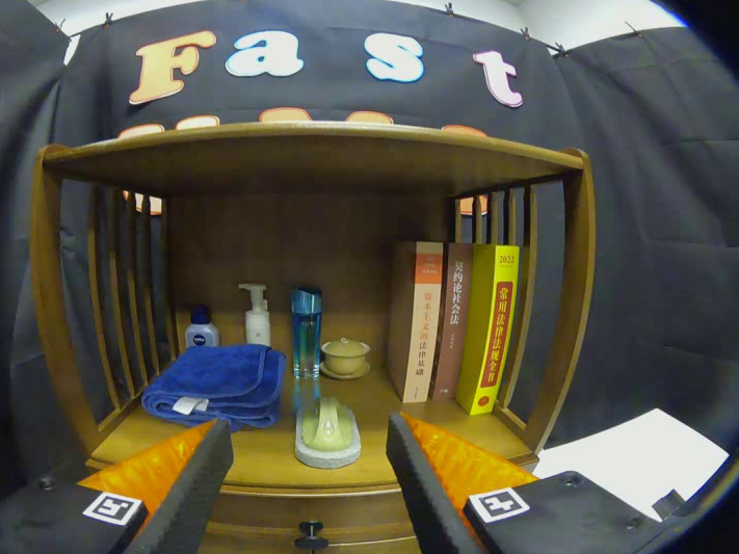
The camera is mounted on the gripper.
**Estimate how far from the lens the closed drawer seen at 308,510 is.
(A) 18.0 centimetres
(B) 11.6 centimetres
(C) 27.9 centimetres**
C

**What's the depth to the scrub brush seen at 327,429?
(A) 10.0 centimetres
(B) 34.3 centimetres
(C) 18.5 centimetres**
B

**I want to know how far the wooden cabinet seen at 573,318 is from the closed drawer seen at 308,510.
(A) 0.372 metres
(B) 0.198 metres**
A

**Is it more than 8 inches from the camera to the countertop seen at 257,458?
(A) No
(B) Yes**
B

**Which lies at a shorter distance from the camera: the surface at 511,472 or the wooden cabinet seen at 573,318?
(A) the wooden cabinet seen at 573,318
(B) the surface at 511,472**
B

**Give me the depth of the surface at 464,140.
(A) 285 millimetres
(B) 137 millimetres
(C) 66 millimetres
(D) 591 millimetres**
A

